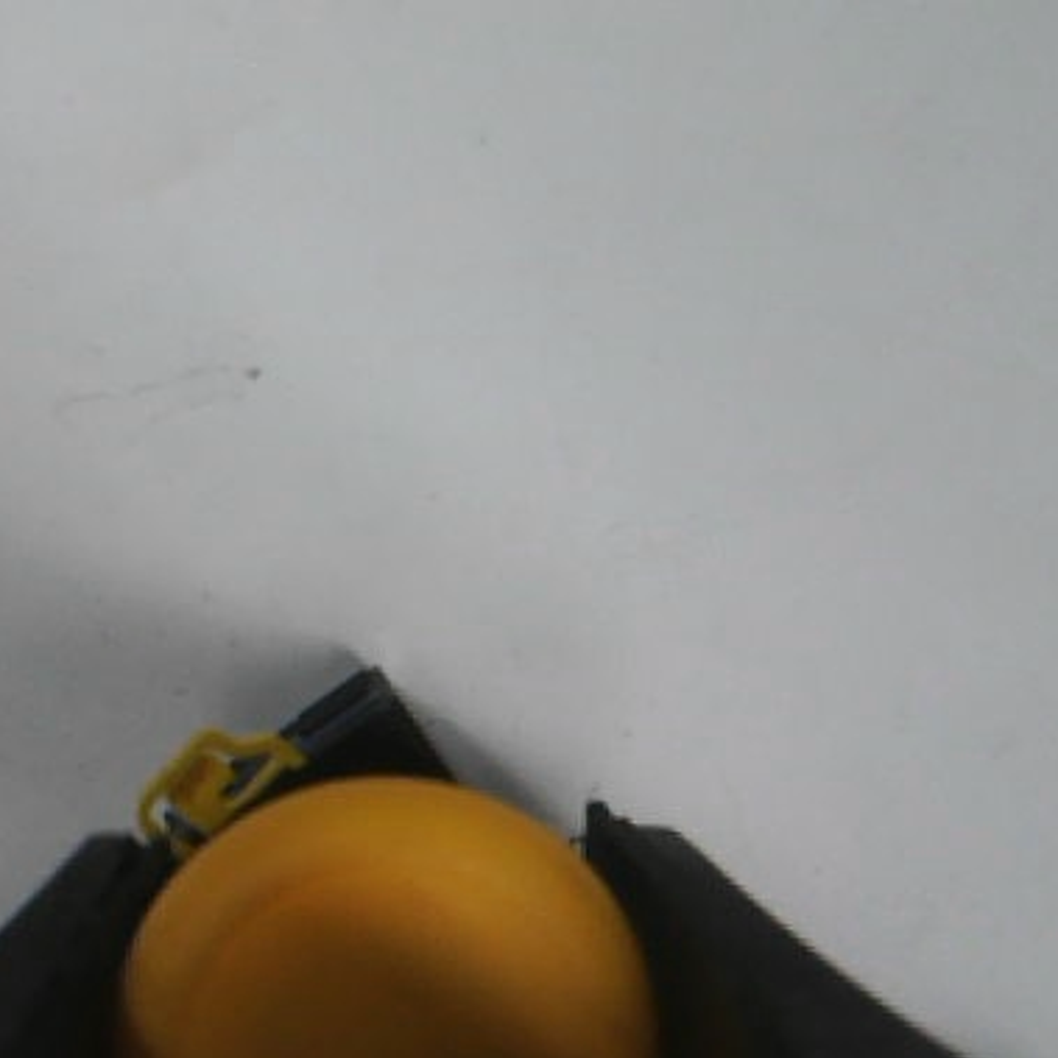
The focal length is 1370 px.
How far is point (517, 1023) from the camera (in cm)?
9.6
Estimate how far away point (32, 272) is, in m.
0.164
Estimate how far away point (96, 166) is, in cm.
16.5
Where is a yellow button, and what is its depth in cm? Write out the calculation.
Location: (386, 1045)
Edges: (118, 1055), (654, 1055)
Apparent size = 654 − 118 = 536 px
Physical size ≈ 3.8 cm
Distance from the camera = focal length × physical size / apparent size = 1370 × 3.8 / 536 = 9.7 cm
